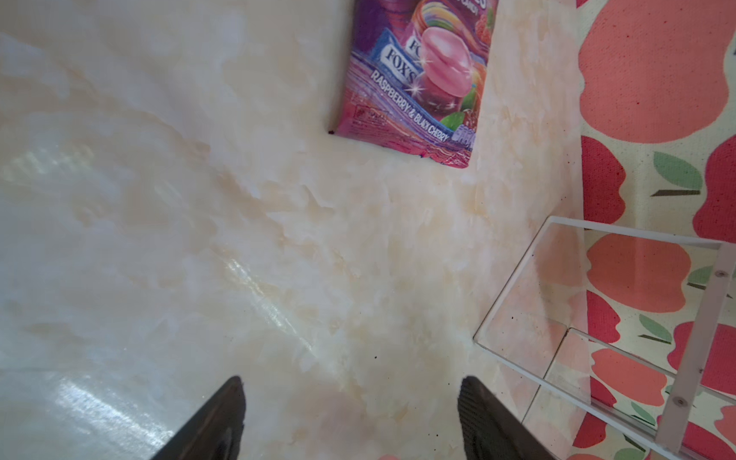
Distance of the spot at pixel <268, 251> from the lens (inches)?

6.5 in

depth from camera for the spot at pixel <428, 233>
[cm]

25.6 cm

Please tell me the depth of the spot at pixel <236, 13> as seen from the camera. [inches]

5.2 in

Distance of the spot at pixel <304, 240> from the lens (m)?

0.179 m

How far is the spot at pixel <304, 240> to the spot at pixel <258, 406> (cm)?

10.4 cm

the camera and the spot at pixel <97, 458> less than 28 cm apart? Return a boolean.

true

